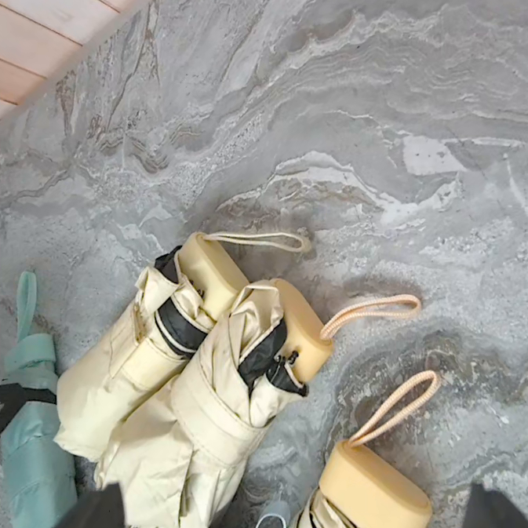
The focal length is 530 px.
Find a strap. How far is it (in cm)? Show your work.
Position in the image: (371, 428)
Edges: (357, 445), (436, 372)
Size in pixels = sqrt((436 - 357)^2 + (445 - 372)^2) = 108 px
Actual size: about 5.3 cm
Depth = focal length * actual size / size in pixels = 530 * 5.3 / 108 = 26.0 cm
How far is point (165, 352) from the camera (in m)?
0.316
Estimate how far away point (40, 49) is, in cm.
52.7
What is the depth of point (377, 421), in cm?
27.0
